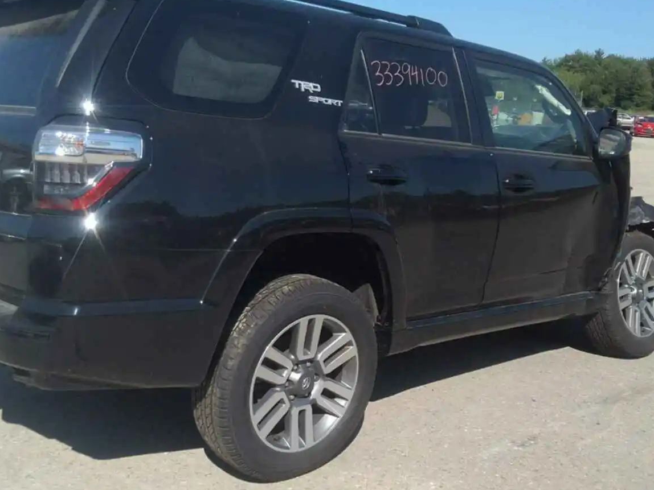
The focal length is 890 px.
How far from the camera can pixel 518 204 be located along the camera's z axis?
177 inches

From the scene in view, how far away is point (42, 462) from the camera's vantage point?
12.1 ft

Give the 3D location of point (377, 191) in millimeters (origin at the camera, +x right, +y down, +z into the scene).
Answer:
(213, -226, 3768)

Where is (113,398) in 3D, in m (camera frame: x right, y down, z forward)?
(-1.08, 0.77, 4.50)

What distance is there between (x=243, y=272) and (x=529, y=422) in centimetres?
190

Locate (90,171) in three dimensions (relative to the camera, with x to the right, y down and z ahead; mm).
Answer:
(-791, -245, 3010)

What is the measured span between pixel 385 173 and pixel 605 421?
1811mm

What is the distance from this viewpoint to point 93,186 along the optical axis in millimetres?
3000

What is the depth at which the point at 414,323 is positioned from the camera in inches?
161

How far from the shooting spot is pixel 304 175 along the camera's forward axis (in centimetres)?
350

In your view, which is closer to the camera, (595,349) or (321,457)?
(321,457)

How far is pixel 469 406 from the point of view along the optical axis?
4612mm

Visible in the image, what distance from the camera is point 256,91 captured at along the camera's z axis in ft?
11.5

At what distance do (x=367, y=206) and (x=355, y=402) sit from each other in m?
0.84

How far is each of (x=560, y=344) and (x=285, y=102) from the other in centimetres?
317

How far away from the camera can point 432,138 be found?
165 inches

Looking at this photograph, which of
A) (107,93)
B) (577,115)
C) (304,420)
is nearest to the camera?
(107,93)

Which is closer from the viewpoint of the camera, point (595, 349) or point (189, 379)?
point (189, 379)

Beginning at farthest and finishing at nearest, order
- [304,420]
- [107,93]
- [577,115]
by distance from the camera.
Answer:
[577,115] → [304,420] → [107,93]

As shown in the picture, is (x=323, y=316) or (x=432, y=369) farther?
(x=432, y=369)

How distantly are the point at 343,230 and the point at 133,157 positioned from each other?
38.0 inches

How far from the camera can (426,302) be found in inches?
162

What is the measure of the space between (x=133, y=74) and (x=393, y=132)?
1283 mm
